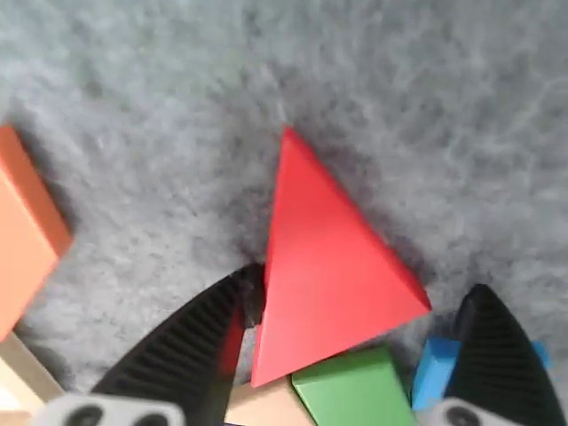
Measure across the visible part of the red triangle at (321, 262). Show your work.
True size ≈ 4.3 cm
Endpoints: (267, 256), (413, 274)
Size in the image = √((413 - 267)² + (274 - 256)²) = 147 px
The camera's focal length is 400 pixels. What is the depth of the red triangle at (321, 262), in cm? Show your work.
Depth = focal length × true size / size in the image = 400 × 4.3 / 147 = 11.7 cm
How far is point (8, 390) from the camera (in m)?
0.14
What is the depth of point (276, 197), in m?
0.10
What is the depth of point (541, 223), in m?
0.10
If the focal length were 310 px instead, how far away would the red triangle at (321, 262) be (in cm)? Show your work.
Depth = focal length × true size / size in the image = 310 × 4.3 / 147 = 9.1 cm
